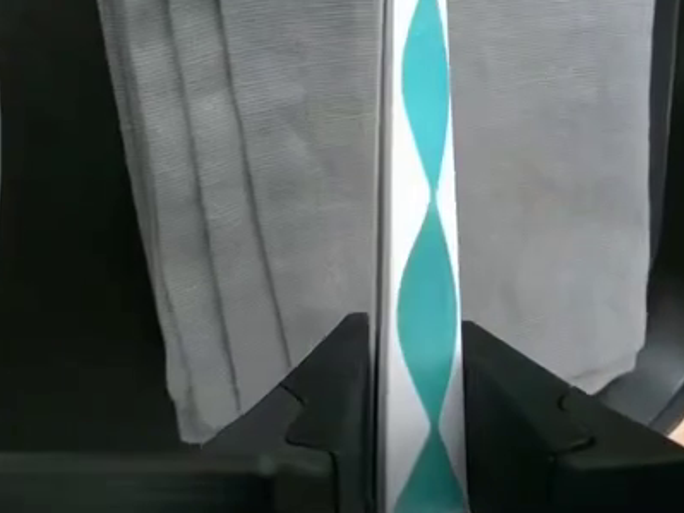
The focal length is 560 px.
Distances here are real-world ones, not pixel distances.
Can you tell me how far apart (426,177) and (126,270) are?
86mm

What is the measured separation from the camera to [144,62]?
11.9cm

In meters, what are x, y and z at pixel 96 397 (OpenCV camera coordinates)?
(-0.062, 0.036, 0.144)

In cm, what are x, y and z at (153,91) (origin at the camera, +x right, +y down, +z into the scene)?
(-4.1, -3.6, 12.1)

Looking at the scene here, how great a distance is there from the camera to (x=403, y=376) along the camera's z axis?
0.256 feet

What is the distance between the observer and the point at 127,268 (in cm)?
13.7

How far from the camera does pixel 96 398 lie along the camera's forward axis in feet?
0.472

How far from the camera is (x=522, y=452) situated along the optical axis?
64 millimetres

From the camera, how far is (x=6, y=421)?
137 millimetres

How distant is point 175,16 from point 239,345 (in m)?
0.081

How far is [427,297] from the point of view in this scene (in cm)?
8.0

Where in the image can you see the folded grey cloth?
[558,132]

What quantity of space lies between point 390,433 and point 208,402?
89 millimetres

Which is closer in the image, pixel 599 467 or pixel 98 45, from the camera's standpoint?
pixel 599 467

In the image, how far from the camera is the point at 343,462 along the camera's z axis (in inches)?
2.22

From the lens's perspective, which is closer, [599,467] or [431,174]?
[599,467]

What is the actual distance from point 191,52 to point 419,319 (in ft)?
0.266

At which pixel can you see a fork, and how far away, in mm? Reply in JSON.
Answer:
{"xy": [424, 222], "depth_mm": 81}

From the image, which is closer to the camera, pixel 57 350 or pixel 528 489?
pixel 528 489
